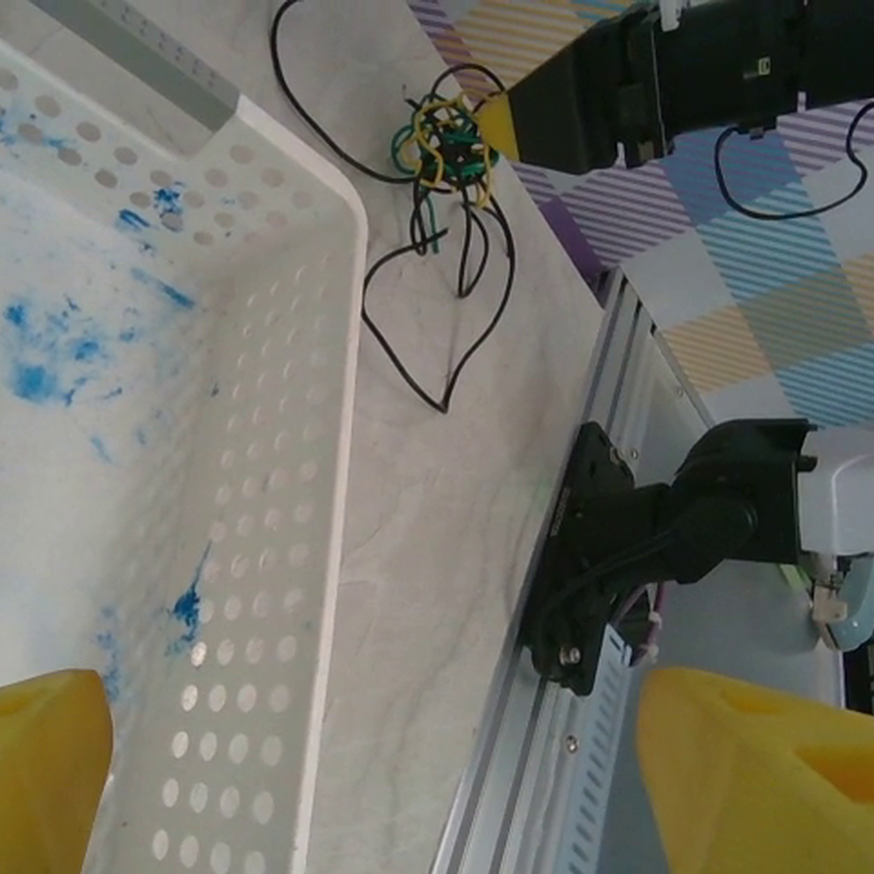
<question>Would the white basket @ <75, 335> be cut away before the middle if you cropped the photo bit by bit from its right side?</question>
<answer>no</answer>
<question>In a selfie-style mirrored version of this photo, is the white basket @ <75, 335> on the right side?</question>
<answer>yes</answer>
